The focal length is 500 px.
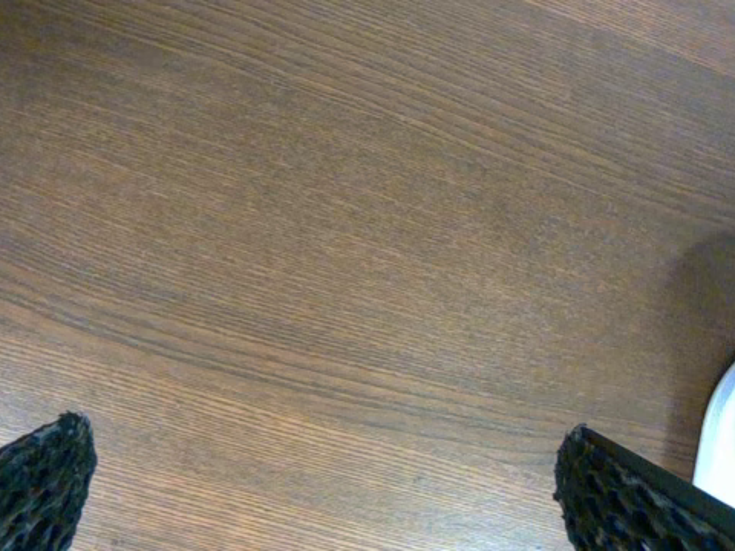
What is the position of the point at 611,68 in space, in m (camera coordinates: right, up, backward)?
(0.155, 0.132, -0.325)

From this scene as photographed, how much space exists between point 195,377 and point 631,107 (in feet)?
1.021

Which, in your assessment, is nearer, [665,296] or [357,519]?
[357,519]

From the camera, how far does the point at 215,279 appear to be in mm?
265

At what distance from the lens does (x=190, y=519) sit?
0.824 ft

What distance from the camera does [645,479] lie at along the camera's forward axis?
7.7 centimetres

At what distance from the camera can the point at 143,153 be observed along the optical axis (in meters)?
0.264

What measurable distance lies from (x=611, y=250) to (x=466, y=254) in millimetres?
93

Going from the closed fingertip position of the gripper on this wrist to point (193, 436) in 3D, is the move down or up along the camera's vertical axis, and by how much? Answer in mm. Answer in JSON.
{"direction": "down", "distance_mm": 51}

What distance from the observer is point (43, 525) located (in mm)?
77

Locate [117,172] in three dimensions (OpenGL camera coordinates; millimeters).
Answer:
(-136, 56, -261)

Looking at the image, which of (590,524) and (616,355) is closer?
(590,524)

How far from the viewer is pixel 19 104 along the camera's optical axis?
25.4 cm

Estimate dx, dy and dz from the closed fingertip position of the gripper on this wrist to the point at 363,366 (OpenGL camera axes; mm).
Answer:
(5, -17, -181)

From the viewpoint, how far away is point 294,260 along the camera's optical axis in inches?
10.80

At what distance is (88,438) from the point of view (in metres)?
0.091

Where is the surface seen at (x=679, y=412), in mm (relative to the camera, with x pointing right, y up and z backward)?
(187, -83, -309)

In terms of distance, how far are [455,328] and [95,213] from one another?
0.682ft

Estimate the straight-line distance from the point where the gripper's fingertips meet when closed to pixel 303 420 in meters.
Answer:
0.180

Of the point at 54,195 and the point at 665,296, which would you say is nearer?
the point at 54,195

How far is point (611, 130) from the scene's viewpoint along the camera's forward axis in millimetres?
320

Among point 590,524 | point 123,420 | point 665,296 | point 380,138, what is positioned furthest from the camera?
point 665,296

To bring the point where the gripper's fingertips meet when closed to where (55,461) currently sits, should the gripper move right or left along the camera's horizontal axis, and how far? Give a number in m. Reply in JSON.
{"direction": "left", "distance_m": 0.045}

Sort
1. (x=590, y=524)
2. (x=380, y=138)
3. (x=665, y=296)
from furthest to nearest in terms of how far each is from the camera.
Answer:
(x=665, y=296) > (x=380, y=138) > (x=590, y=524)

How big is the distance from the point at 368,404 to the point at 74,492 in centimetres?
20.0

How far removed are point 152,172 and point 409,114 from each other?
0.151 meters

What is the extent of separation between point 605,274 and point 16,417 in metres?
0.337
